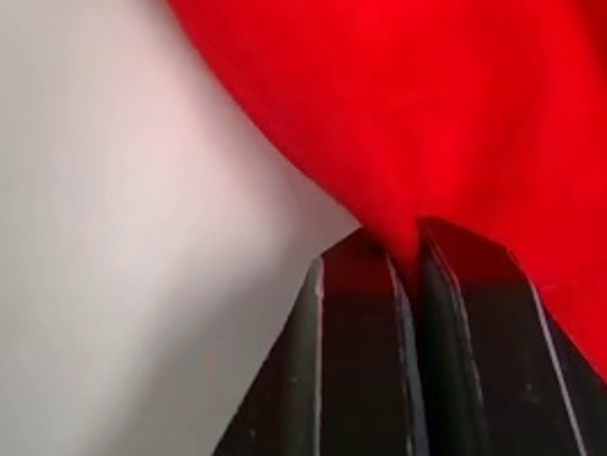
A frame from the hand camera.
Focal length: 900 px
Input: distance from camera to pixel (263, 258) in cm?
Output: Approx. 10.1 centimetres.
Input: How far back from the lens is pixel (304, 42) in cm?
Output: Approx. 9.5 centimetres.
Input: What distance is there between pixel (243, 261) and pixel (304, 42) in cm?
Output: Approx. 2.5 centimetres.
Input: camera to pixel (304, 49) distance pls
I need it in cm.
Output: Approx. 9.5 centimetres.
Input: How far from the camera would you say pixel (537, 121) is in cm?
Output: Approx. 10.4 centimetres.
